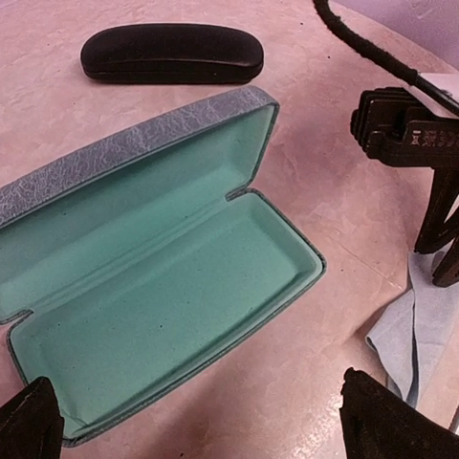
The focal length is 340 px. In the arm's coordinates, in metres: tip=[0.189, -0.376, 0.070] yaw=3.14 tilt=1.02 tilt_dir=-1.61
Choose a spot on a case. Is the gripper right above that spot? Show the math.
Case: pixel (132, 258)
Going straight down, the gripper lands at: (192, 406)
Error right in the image ≈ -0.030 m
Error up in the image ≈ 0.073 m
Image right, in the arm's axes = (cos(yaw), sin(yaw)) = (cos(3.14), sin(3.14)) = (-1.000, 0.002)
Image up, in the arm's axes = (-sin(yaw), cos(yaw)) = (-0.002, -1.000)
Move = error right × image right + error up × image up = -0.030 × (-1.000, 0.002) + 0.073 × (-0.002, -1.000) = (0.030, -0.073) m
New position = tip + move = (0.189, -0.376) + (0.030, -0.073) = (0.219, -0.449) m
Distance to move = √(0.030² + (-0.073)²) = 0.079 m
Lined up (within 0.02 m)? 0.079 ≥ 0.02, so no
